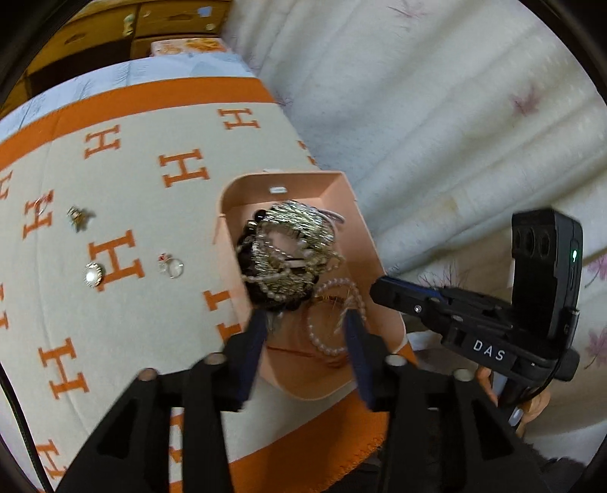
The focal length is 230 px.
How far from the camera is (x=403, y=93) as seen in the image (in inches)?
9.98

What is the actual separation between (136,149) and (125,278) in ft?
0.455

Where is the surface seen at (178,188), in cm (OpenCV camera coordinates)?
(-11.7, -6.5, 19.2)

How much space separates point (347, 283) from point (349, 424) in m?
0.147

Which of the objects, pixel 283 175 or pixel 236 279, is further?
pixel 283 175

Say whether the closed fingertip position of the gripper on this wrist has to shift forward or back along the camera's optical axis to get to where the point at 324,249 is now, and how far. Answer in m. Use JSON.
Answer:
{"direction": "forward", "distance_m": 0.037}

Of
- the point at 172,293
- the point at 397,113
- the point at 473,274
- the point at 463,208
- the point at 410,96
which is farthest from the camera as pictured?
the point at 397,113

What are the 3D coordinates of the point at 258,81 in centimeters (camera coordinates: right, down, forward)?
(-7.3, -29.6, 30.6)

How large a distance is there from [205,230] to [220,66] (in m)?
0.328

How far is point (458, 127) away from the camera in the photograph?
183 mm

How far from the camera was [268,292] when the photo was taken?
0.175 meters

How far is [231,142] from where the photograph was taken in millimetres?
237

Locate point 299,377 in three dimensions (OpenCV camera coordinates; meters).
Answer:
(-0.002, 0.100, 0.177)

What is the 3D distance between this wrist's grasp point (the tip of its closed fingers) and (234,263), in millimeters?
54

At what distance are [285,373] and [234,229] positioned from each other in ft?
0.428

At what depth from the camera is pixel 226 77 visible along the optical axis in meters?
0.278

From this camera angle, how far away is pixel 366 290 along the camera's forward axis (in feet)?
0.735

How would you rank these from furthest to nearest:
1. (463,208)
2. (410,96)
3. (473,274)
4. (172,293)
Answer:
(410,96) → (473,274) → (463,208) → (172,293)

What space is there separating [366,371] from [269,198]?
186 millimetres

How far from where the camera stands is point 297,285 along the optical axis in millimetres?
176

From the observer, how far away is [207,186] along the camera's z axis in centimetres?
20.7

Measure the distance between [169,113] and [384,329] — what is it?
1.134 ft

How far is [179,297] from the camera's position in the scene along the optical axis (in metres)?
0.164

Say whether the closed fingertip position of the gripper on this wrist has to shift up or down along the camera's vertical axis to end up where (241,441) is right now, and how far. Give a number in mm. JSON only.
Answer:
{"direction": "down", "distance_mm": 116}

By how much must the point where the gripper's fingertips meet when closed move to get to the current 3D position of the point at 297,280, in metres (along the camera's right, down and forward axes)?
(-0.003, -0.018, 0.045)

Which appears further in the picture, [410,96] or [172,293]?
[410,96]

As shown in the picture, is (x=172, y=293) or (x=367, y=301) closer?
(x=172, y=293)
